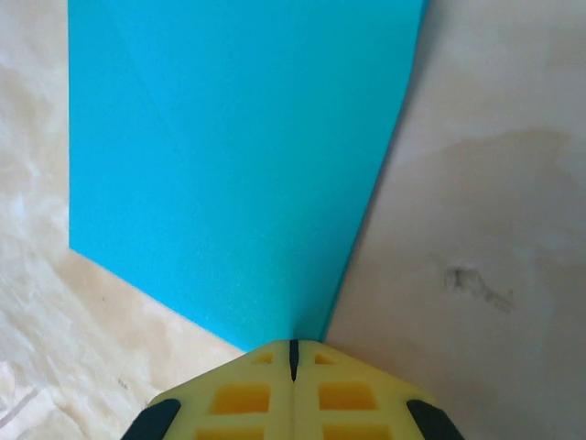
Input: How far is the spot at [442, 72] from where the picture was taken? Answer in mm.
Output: 65mm, roughly.
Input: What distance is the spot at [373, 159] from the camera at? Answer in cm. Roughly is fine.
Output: It's 7cm away.
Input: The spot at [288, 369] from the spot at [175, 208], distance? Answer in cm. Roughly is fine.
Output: About 6cm, straight-line.
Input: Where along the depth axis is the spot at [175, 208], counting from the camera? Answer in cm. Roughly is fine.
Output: Roughly 10cm from the viewpoint.
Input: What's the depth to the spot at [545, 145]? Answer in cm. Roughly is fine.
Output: Around 6cm.
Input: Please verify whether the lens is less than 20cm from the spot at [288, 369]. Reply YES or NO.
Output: YES
